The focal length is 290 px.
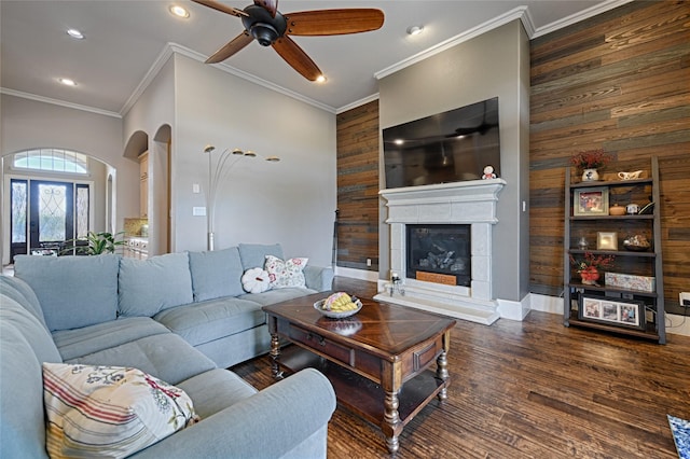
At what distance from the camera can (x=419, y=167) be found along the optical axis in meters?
3.89

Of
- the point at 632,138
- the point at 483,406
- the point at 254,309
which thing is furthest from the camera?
the point at 632,138

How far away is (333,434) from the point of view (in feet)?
4.96

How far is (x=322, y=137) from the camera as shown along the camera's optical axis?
557 centimetres

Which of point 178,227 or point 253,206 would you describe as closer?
point 178,227

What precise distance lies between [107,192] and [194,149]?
6.33m

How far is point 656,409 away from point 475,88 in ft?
10.8

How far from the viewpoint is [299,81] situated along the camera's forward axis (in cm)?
454

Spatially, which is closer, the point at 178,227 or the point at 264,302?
the point at 264,302

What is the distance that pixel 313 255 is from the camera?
17.8 ft

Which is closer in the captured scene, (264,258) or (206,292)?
(206,292)

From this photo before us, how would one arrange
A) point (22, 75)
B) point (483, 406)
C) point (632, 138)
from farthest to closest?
point (22, 75)
point (632, 138)
point (483, 406)

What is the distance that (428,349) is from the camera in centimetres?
162

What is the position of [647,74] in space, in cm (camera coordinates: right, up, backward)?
(303, 155, -287)

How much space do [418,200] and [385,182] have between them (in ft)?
2.15

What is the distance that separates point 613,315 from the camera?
278cm

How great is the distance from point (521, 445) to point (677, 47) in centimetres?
386

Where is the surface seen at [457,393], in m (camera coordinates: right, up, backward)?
(0.73, -1.06, -1.86)

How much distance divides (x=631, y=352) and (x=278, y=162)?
470 centimetres

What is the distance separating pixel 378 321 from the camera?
175 cm

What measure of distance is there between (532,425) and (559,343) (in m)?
1.37

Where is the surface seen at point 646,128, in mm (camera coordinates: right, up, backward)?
(3023, 1011, -2879)

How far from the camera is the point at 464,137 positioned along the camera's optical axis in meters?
3.48
